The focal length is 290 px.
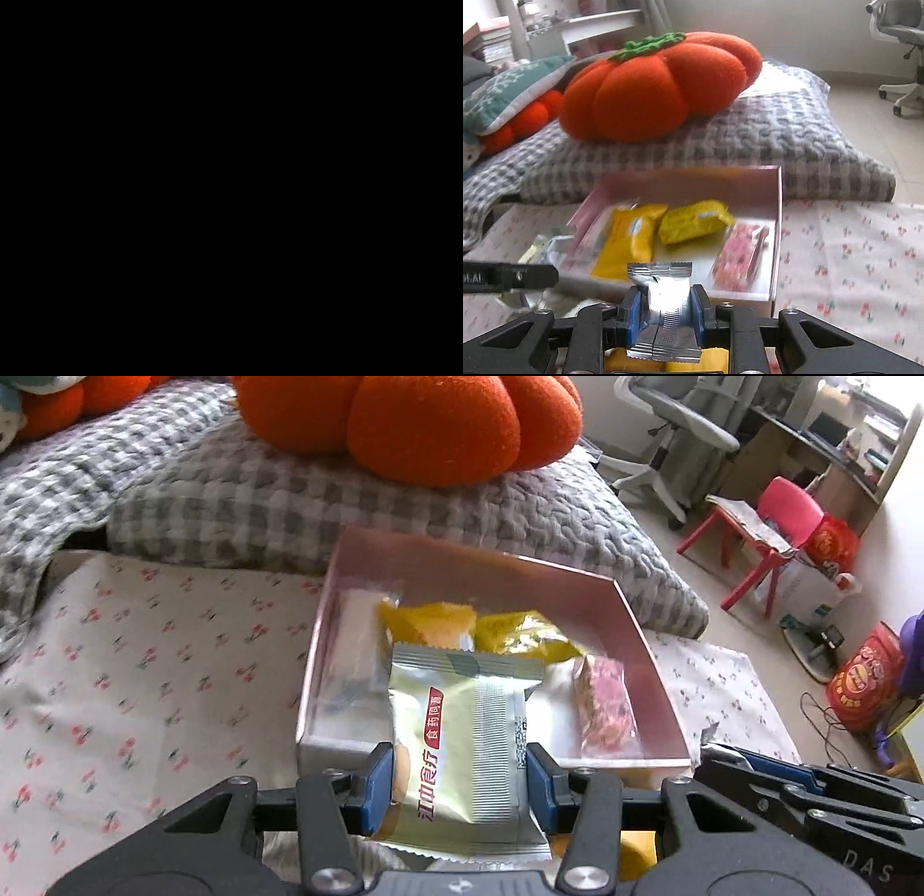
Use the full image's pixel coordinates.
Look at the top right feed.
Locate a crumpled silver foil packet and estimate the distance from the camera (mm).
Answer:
(664, 304), 115 mm

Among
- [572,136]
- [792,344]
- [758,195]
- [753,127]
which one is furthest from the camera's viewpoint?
[572,136]

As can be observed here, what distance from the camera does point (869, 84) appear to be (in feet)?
5.944

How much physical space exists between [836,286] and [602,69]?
456 mm

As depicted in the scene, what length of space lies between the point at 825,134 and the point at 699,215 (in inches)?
8.65

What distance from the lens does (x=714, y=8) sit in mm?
1838

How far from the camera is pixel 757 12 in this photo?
5.881 ft

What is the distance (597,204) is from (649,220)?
0.110 metres

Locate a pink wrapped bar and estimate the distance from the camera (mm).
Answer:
(739, 258), 272 mm

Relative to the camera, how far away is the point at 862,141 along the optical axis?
115.6cm

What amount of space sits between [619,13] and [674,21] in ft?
1.769

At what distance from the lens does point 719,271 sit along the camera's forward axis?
0.265 meters

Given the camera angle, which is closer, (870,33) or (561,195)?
(561,195)

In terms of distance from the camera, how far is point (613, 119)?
1.306 ft

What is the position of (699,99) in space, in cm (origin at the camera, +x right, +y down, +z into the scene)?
(1.0, -12.2, 39.6)

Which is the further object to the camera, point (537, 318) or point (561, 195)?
point (561, 195)

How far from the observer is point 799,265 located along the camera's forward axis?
0.284 meters

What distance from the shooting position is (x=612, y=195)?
0.431 m

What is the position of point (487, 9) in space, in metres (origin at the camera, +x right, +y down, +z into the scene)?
(-1.057, -1.019, 1.070)
